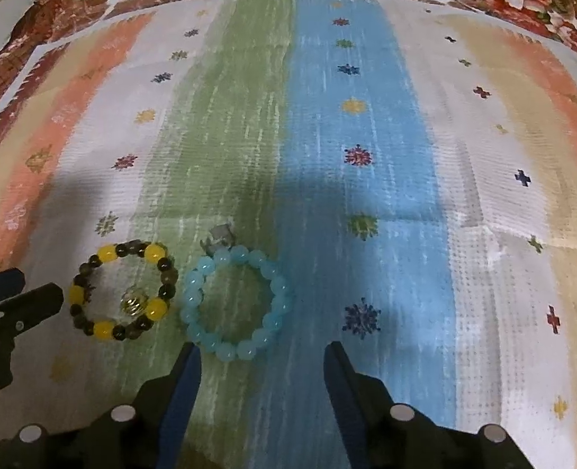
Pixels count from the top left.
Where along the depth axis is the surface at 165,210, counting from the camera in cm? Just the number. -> 22.5
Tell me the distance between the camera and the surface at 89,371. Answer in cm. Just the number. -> 16.9
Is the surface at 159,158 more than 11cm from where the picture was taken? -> Yes
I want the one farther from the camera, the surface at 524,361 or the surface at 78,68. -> surface at 78,68
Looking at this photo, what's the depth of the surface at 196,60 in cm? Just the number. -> 32.2
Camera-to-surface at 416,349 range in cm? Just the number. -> 16.8
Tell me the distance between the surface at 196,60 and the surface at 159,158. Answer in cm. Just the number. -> 15.3
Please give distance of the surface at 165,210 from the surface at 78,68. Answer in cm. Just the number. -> 35.5
